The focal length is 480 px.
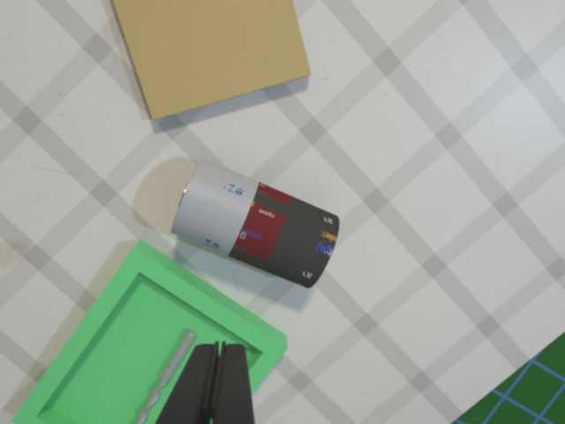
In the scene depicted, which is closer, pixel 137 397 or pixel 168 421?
pixel 168 421

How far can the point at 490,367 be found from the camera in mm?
238

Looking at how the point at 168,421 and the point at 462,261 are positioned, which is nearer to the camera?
the point at 168,421

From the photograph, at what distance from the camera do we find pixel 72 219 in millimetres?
211

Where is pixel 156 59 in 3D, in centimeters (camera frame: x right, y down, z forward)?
(-5.0, -6.0, 19.1)

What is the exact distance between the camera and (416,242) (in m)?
0.222

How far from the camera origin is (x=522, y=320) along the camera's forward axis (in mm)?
233

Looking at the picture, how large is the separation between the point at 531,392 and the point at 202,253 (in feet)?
0.586

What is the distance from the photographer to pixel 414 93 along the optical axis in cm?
20.7

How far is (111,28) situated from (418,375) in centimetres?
21.0

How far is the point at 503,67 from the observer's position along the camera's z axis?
0.207 meters

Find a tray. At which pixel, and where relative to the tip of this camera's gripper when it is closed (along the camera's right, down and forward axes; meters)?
[143,344], offset (-0.052, 0.032, 0.125)

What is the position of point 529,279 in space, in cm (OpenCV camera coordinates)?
(11.7, 3.2, 22.9)

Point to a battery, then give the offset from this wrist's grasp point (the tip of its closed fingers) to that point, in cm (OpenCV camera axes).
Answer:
(256, 224), offset (0.3, -2.4, 8.5)

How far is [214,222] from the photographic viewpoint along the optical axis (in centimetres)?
18.1

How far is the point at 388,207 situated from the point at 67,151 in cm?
14.2

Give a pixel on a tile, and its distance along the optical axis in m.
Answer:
(210,49), 0.191 m

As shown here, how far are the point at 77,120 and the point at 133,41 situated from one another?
0.042 m

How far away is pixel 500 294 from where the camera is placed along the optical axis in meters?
0.229

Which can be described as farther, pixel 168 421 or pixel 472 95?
pixel 472 95
